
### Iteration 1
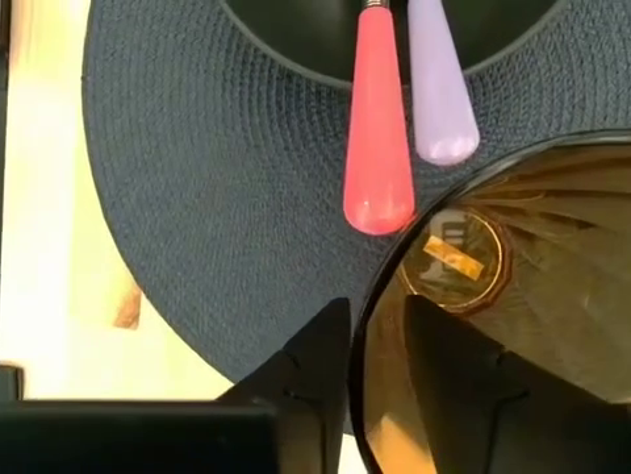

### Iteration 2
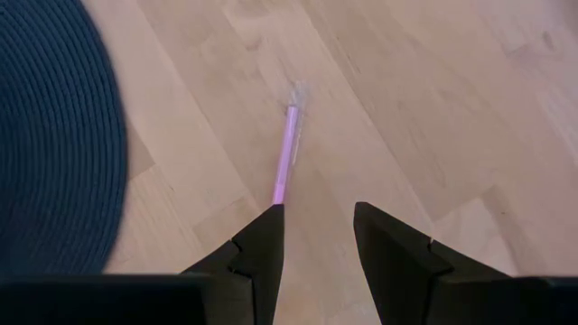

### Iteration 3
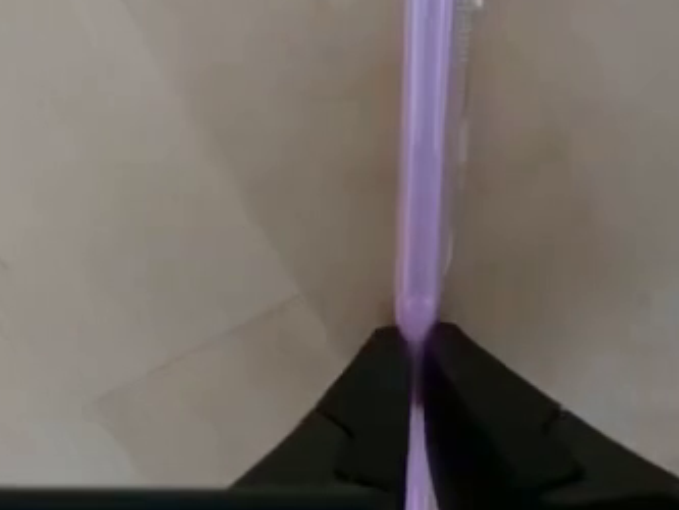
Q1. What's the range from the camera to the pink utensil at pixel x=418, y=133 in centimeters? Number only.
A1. 9.0

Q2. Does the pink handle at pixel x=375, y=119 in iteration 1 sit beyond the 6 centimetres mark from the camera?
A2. Yes

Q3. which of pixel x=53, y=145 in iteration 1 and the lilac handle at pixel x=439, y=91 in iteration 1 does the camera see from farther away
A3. pixel x=53, y=145 in iteration 1

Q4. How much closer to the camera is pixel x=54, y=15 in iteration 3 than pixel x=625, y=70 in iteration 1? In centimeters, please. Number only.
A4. 10.4

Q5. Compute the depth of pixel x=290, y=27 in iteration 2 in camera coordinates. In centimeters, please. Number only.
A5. 18.9

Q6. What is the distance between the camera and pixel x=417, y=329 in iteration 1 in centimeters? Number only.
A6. 9.0

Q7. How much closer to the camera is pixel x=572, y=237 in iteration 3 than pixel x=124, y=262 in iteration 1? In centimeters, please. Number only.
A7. 15.1

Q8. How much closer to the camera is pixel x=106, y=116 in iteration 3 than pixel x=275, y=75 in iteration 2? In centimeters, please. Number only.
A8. 9.4

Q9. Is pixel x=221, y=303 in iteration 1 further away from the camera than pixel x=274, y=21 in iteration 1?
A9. Yes

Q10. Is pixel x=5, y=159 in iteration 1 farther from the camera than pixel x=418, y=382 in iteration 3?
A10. Yes

